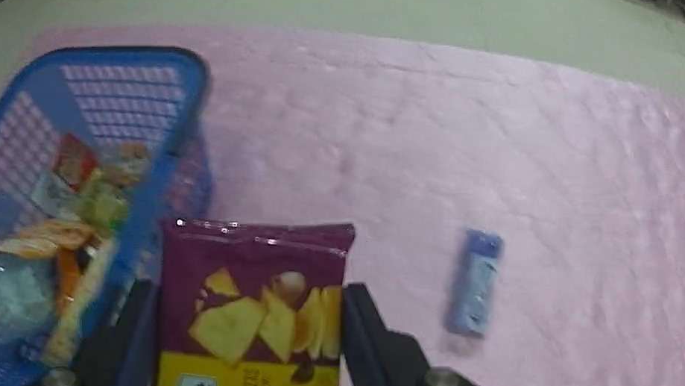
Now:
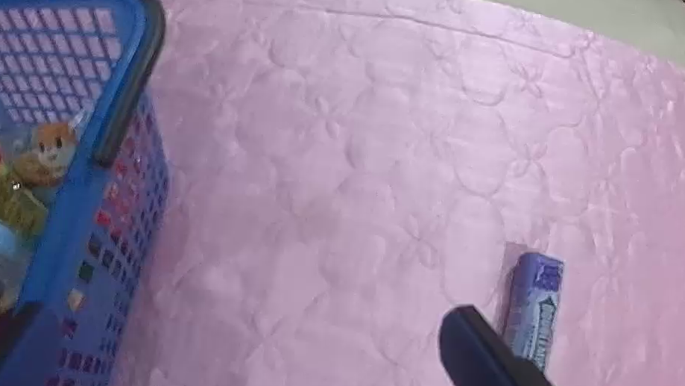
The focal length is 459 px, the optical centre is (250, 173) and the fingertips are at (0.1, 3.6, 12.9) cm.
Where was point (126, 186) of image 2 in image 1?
[183, 186]
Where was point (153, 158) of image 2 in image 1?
[202, 170]
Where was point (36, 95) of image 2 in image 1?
[118, 126]
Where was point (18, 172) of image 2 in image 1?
[107, 176]
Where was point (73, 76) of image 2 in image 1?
[147, 113]
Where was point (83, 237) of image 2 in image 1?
[152, 221]
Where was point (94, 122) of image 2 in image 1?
[162, 143]
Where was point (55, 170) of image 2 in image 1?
[134, 175]
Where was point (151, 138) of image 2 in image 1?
[201, 156]
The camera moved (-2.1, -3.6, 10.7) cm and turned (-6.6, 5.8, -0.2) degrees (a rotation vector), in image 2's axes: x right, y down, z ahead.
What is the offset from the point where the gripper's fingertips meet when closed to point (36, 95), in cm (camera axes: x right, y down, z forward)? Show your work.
Same point in image 1: (118, 126)
Lens distortion: too large to triangulate
Depth ≈ 25.1 cm
Right of the camera ≈ -12.9 cm
Down from the camera ≈ -4.7 cm
Offset = (right, down, depth) - fingertips = (-12.9, -4.7, 25.1) - (0.1, 3.6, 12.9) = (-13.0, -8.3, 12.2) cm
Is that point where the fingertips would close? no
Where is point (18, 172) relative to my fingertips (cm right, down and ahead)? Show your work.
Same point in image 1: (107, 176)
Lens distortion: large, but it has little effect on this depth
With the camera's turn undone = (107, 176) rotated by (6.6, -5.8, 0.2) degrees = (53, 121)
Parallax in y = 121 - 172 = -51 px
Pixels from centre = 121 - 173 = -52 px
Depth = (focal length × move down - pixels from centre × move ahead) / parallax = (459 × (-3.6) - (-52) × 10.7) / (-51) = (-1652.4 - (-556.4)) / (-51) = -1096 / (-51) = 21.5 cm
Right of the camera ≈ -12.0 cm
Down from the camera ≈ 0.0 cm
Offset = (right, down, depth) - fingertips = (-12.0, 0.0, 21.5) - (0.1, 3.6, 12.9) = (-12.1, -3.6, 8.6) cm
Is that point where the fingertips would close? no
